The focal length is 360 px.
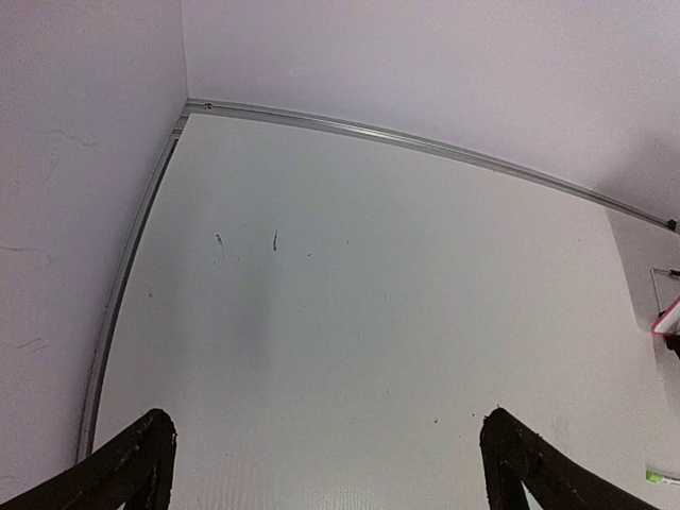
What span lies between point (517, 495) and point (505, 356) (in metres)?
0.357

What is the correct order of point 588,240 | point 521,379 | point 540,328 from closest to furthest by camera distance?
point 521,379, point 540,328, point 588,240

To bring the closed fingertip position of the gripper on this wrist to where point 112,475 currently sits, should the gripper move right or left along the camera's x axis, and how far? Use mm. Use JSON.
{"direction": "left", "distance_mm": 50}

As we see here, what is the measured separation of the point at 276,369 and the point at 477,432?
0.230 metres

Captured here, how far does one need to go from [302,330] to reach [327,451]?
0.125 metres

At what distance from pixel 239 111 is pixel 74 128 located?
305 millimetres

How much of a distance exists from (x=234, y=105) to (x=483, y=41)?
1.238ft

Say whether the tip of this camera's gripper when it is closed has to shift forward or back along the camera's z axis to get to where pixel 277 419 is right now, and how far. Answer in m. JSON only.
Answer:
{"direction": "forward", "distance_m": 0.223}

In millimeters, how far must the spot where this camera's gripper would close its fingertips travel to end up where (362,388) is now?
269

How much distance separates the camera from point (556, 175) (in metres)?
0.598

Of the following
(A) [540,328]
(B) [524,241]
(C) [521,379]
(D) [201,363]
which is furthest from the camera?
(B) [524,241]

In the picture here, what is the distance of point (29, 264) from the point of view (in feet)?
0.668

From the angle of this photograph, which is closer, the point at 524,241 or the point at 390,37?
the point at 390,37

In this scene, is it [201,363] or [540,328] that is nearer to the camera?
[201,363]

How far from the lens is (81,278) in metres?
0.286

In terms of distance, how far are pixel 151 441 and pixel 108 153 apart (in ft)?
1.046

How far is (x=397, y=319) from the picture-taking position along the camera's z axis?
389 millimetres

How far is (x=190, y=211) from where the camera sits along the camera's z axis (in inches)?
15.92

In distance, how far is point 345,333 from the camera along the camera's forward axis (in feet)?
1.216

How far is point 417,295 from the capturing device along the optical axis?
40.7 cm

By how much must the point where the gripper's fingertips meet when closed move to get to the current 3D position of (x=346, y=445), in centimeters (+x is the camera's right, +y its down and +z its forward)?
(1.5, 13.9, 22.1)

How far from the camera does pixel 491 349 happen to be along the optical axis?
0.391 metres

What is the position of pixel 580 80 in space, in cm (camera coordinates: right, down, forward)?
(37.8, -25.5, 41.7)

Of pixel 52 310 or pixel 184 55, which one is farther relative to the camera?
pixel 184 55

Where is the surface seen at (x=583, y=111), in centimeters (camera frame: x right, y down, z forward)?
(41.3, -22.4, 46.2)

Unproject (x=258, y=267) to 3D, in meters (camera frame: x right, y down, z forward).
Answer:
(-0.078, 0.020, 0.388)

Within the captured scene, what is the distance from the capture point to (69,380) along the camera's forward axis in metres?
0.264
